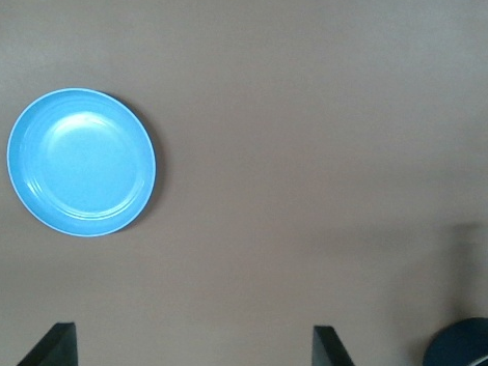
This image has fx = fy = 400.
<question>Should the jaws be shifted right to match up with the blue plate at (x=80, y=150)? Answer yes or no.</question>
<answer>No</answer>
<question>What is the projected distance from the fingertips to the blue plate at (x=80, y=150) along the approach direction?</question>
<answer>393 millimeters</answer>
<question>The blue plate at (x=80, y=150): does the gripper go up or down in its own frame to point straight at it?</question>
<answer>Up</answer>
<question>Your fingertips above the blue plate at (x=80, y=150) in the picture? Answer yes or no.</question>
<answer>No</answer>
